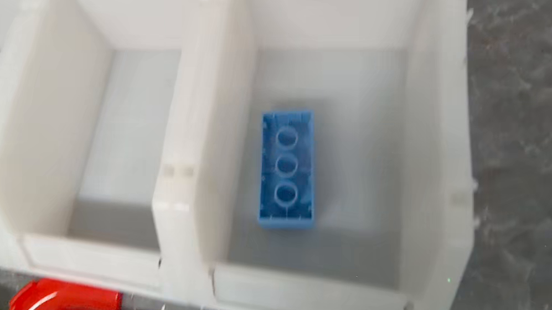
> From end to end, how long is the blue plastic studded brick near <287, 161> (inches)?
2.5 inches
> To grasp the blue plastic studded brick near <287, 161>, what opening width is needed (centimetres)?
2.9 centimetres
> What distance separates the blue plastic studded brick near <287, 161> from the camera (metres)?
0.212 metres
